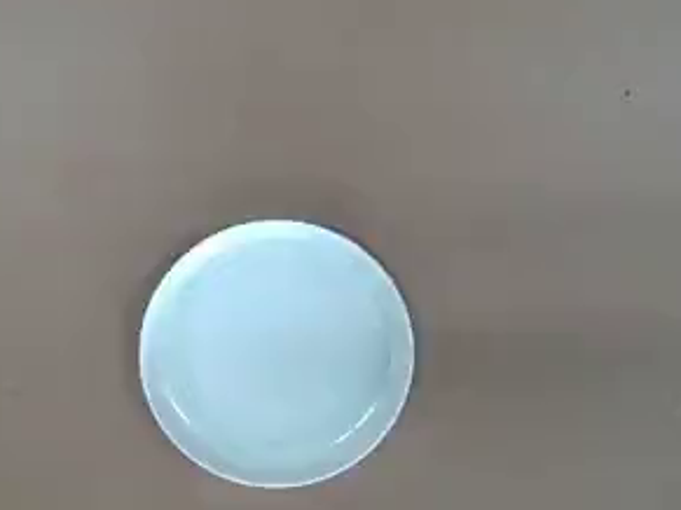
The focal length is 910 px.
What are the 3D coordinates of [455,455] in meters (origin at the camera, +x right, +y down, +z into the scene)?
(0.079, 0.141, 0.654)

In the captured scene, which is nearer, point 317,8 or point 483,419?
point 317,8

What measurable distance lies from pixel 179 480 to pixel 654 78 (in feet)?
1.389

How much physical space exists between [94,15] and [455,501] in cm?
41.9

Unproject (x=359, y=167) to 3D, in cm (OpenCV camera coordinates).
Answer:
(1.1, -5.9, 62.0)

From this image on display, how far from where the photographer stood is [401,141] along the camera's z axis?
24.48 inches

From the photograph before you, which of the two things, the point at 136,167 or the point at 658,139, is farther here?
the point at 658,139

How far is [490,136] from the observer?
62.8 cm

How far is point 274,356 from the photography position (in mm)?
622

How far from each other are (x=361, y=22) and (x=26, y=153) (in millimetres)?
240

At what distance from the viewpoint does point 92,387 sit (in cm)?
61.7

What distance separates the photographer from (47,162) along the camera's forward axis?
1.950ft

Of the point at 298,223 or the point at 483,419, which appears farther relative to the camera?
the point at 483,419

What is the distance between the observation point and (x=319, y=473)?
2.060 ft

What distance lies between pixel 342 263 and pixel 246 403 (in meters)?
0.118

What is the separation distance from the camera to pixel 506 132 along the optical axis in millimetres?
629

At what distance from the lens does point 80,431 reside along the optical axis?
24.41 inches

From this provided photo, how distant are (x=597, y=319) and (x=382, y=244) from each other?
0.518ft

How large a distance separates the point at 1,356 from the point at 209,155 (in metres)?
0.202

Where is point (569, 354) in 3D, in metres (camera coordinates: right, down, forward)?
(0.156, 0.069, 0.654)

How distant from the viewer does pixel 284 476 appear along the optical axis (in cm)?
62.6
